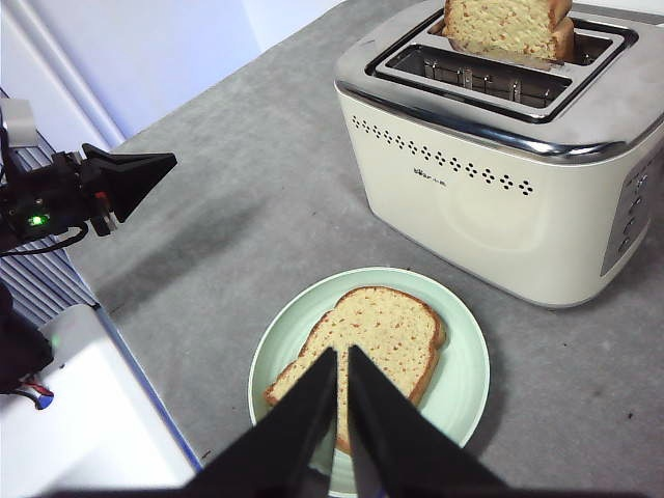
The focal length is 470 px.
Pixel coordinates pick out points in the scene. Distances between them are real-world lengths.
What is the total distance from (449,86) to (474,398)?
23.6 cm

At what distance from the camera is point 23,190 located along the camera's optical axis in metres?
0.404

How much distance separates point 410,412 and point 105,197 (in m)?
0.425

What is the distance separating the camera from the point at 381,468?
0.244 feet

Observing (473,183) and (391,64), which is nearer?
(473,183)

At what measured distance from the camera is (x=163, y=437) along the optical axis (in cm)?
41.7

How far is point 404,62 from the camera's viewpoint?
38.4 centimetres

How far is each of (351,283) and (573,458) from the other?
0.227m

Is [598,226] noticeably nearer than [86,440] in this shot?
Yes

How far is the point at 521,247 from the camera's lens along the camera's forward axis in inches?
13.65

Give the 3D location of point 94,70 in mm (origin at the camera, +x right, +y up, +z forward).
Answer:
(-659, 478, 1263)

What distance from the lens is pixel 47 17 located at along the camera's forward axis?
1141mm

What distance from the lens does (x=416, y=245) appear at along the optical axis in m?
0.485

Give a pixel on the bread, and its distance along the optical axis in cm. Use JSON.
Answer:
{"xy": [379, 327], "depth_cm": 40.2}

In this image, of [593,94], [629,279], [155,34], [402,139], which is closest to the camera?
[593,94]

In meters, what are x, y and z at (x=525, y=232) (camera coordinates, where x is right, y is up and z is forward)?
(0.131, 0.010, 0.332)

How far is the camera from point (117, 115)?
135.9cm

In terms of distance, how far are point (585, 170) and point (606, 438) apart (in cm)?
19.2
